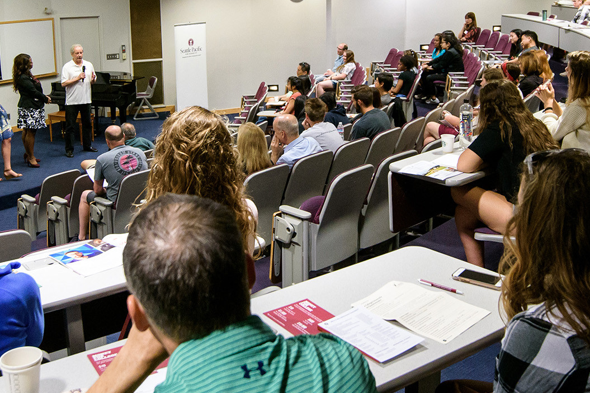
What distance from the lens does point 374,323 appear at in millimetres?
2032

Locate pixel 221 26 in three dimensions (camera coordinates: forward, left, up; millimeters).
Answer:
(13135, 1455, 3384)

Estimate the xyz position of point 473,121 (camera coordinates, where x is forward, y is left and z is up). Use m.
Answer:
(4.82, -1.33, 0.56)

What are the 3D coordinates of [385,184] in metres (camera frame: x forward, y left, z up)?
(4.34, -0.59, 0.08)

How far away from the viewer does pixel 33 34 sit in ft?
36.7

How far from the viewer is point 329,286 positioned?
2.32 metres

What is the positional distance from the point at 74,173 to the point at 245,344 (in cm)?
530

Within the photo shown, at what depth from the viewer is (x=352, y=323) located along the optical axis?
79.8 inches

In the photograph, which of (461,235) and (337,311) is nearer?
(337,311)

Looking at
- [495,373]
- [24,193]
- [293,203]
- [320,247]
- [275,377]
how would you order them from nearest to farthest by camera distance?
[275,377]
[495,373]
[320,247]
[293,203]
[24,193]

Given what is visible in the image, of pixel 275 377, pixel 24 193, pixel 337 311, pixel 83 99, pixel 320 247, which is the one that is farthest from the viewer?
pixel 83 99

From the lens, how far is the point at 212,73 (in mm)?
13283

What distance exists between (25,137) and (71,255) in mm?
6671

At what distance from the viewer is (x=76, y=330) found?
8.73ft

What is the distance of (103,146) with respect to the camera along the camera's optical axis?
1029 cm

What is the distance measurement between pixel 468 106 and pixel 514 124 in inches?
67.4

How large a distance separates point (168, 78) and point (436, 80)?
17.2 feet

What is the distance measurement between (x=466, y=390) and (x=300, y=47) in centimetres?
1247

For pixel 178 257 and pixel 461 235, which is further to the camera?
pixel 461 235

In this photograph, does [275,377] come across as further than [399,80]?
No

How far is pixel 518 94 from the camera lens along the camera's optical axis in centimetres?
377

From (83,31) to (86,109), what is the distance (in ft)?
9.50

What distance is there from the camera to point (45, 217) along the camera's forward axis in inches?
234
